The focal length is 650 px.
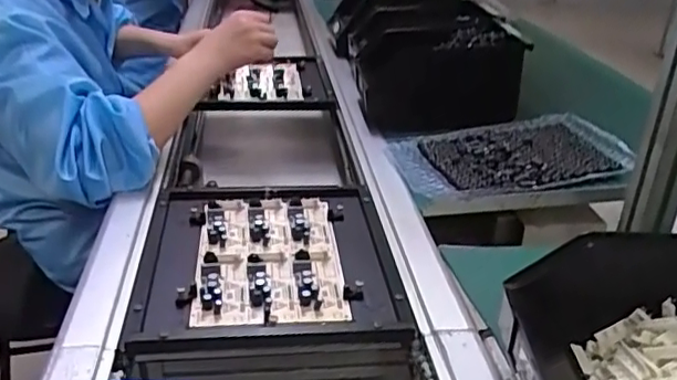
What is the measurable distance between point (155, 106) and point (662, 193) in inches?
21.27

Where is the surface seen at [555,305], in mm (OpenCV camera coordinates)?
(155, 83, 463)

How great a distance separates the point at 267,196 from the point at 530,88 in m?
0.371

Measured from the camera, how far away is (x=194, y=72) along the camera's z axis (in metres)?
0.673

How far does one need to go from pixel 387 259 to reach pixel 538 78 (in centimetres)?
35.9

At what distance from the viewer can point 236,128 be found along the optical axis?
998 millimetres

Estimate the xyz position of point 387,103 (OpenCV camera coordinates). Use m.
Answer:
(0.060, -0.105, 0.786)

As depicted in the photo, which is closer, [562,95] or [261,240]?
[261,240]

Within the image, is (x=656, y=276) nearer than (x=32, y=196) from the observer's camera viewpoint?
Yes

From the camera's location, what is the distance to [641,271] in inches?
17.65

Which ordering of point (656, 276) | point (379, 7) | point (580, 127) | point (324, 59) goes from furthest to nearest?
1. point (324, 59)
2. point (379, 7)
3. point (580, 127)
4. point (656, 276)

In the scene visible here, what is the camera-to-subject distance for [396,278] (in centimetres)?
55.9

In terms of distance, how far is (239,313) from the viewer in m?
0.534

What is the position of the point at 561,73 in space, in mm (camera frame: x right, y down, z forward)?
(281, -147, 817)

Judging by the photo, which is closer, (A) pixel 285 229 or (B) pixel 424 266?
(B) pixel 424 266

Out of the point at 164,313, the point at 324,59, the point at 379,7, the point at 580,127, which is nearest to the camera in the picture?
the point at 164,313

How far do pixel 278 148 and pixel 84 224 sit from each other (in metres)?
0.307

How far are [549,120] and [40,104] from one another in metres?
0.574

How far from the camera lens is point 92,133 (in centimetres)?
67.7

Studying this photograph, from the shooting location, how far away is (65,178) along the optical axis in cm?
66.3

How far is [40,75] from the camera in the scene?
2.151 feet

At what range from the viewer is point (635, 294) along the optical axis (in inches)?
18.02

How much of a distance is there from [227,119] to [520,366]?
0.716m
